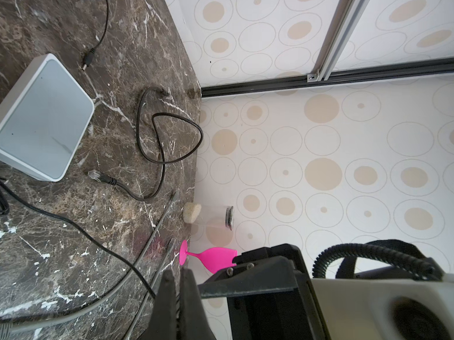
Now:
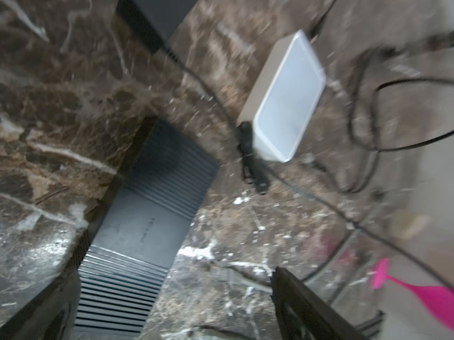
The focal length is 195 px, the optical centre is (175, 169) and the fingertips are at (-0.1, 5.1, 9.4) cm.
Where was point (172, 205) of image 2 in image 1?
out of view
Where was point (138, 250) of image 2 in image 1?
out of view
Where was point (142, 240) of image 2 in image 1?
out of view
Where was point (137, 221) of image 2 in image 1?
out of view
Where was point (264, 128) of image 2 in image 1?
[11, 145]
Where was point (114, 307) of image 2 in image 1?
out of view
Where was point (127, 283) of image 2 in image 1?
out of view
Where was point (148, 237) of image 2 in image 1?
out of view
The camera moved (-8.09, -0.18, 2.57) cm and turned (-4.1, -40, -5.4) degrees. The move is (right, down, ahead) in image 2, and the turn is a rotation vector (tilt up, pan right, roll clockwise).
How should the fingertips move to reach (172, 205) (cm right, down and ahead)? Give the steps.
Match in image 1: out of view, so can't triangulate
Depth by eye: about 14.4 cm
Right of the camera: about -0.2 cm
Down from the camera: about 2.5 cm
From the fingertips = (right, down, depth) - fingertips = (-0.2, 2.5, 14.4) - (-0.1, 5.1, 9.4) = (-0.1, -2.6, 5.0) cm
Between the fingers? no
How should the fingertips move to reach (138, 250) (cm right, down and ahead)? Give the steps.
Match in image 1: out of view, so can't triangulate
Depth by eye: about 13.6 cm
Right of the camera: about -2.6 cm
Down from the camera: about 5.3 cm
From the fingertips = (right, down, depth) - fingertips = (-2.6, 5.3, 13.6) - (-0.1, 5.1, 9.4) = (-2.5, 0.2, 4.2) cm
Between the fingers? no
